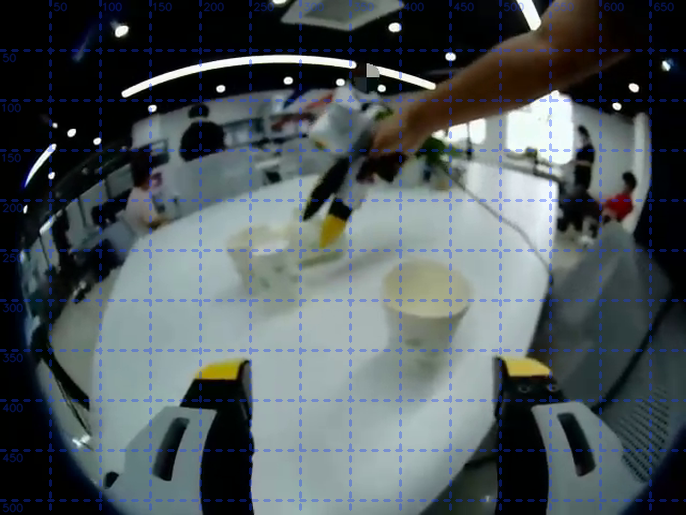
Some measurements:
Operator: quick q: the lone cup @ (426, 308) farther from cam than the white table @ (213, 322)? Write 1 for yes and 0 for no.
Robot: 0
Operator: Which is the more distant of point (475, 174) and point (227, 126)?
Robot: point (227, 126)
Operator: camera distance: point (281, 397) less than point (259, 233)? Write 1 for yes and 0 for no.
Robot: 1
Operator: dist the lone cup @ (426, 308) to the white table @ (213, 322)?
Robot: 282 mm
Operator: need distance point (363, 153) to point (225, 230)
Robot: 504 mm
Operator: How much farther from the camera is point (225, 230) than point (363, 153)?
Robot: 293 mm
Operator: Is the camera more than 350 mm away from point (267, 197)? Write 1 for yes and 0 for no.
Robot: 1
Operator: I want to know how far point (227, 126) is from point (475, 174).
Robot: 4807 mm
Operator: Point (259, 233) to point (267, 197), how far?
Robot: 629 mm
